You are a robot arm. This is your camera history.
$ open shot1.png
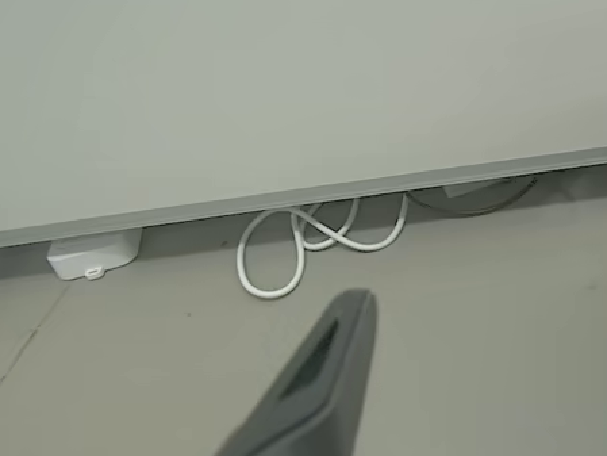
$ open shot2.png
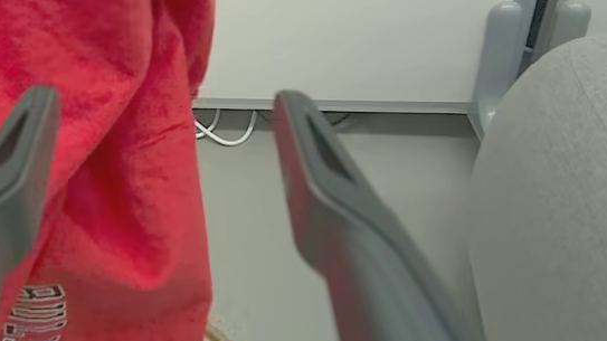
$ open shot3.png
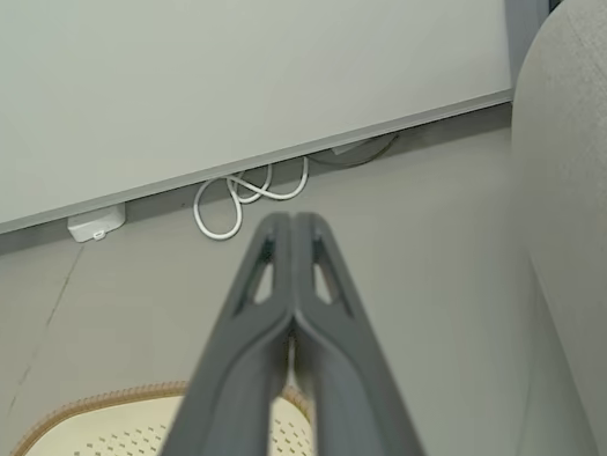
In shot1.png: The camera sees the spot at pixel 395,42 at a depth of 0.611 meters.
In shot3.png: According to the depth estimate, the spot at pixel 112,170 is 0.854 meters from the camera.
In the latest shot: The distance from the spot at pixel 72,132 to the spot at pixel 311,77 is 0.355 meters.
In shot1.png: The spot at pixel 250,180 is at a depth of 0.742 meters.
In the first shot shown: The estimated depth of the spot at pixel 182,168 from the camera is 0.747 meters.
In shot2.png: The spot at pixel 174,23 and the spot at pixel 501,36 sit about 0.724 meters from each other.
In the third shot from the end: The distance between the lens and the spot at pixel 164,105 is 0.703 meters.
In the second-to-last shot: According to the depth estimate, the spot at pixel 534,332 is 0.427 meters from the camera.
